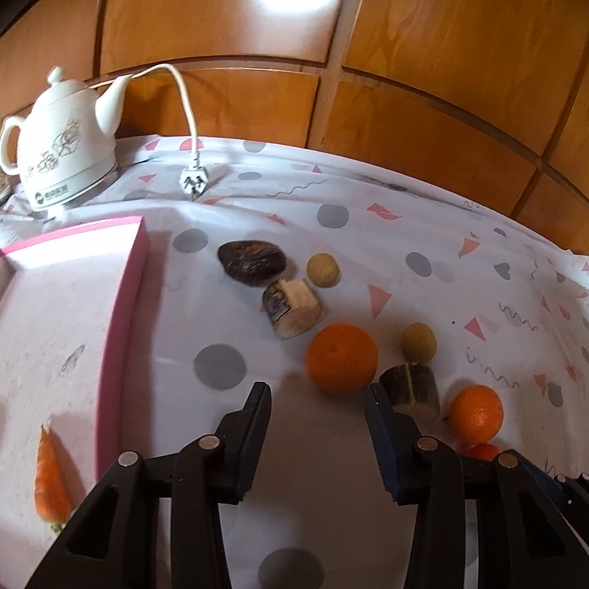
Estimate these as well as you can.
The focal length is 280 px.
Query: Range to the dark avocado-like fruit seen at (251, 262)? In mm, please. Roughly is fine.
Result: Roughly 177 mm
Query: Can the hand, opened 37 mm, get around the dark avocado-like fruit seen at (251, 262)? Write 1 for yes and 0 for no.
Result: 0
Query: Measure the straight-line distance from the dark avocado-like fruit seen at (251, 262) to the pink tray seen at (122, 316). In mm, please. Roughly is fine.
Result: Roughly 90 mm
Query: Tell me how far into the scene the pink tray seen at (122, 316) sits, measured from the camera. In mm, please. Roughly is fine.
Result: Roughly 134 mm
